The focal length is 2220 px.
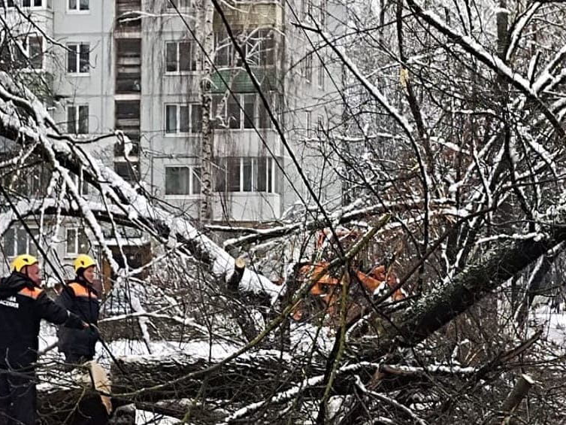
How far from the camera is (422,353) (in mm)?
10484

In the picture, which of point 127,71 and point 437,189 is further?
point 127,71

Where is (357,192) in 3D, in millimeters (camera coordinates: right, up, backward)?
(524, 143, -15601)

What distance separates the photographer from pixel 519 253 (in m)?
11.1

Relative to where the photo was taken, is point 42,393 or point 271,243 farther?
point 271,243

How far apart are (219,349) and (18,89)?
75.8 inches

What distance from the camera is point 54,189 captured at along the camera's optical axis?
12.6m

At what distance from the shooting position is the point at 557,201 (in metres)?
11.8

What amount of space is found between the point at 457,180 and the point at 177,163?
13.2ft

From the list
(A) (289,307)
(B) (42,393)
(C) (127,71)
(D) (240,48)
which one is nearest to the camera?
(D) (240,48)

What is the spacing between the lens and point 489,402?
30.9 ft

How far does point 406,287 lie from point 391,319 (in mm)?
1768

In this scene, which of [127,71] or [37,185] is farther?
[127,71]

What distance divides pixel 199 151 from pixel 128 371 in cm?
3390

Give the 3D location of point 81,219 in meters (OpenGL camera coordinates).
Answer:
(-1.17, -0.04, -12.84)

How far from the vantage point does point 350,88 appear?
1645 centimetres

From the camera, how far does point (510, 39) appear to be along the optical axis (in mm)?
13803

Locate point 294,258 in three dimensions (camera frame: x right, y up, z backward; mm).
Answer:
(71, -287, -13883)

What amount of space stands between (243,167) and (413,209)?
25.0 meters

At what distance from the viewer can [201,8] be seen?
14157mm

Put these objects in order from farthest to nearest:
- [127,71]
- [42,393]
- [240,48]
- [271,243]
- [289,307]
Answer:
[127,71] > [271,243] > [42,393] > [289,307] > [240,48]

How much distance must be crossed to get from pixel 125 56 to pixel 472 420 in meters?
55.9

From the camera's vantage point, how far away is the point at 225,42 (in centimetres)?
2463
